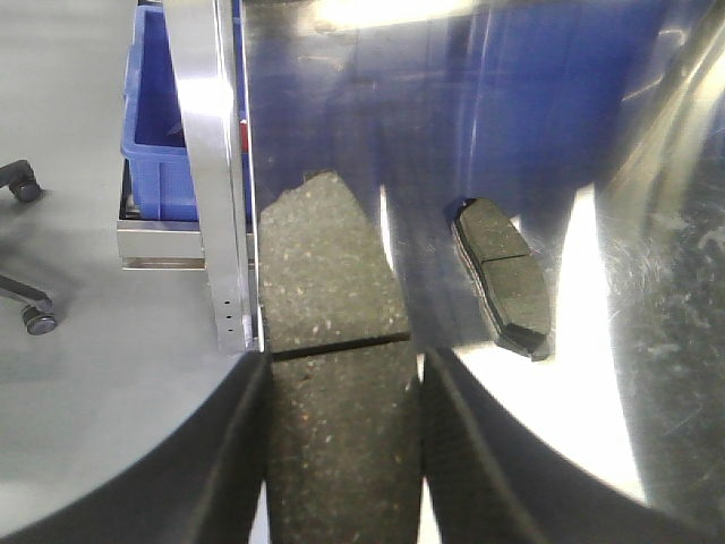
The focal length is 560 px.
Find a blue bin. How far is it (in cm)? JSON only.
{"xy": [172, 178], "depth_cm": 81.7}
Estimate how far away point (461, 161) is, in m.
0.399
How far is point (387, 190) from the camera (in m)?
0.374
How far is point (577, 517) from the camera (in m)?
0.062
